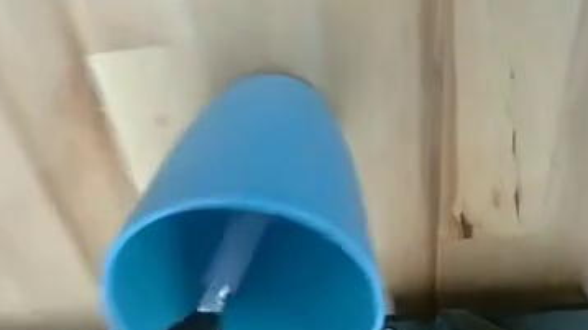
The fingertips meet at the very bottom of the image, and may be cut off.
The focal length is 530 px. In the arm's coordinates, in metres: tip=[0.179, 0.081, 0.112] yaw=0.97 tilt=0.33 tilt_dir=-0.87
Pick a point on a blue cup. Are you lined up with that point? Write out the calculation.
Blue cup: pixel (258, 161)
Spot straight below the gripper: (339, 179)
Offset right in the picture ≈ -0.020 m
Offset up in the picture ≈ 0.014 m
Picture right, in the arm's axes = (cos(yaw), sin(yaw)) = (cos(0.97), sin(0.97)) = (0.565, 0.825)
Picture up, in the arm's axes = (-sin(yaw), cos(yaw)) = (-0.825, 0.565)
Move = offset right × picture right + offset up × picture up = -0.020 × (0.565, 0.825) + 0.014 × (-0.825, 0.565) = (-0.023, -0.009) m
Target = tip + move = (0.179, 0.081) + (-0.023, -0.009) = (0.156, 0.072) m
Distance to move = √((-0.023)² + (-0.009)²) = 0.025 m
Lined up (within 0.02 m)? 0.025 ≥ 0.02, so no
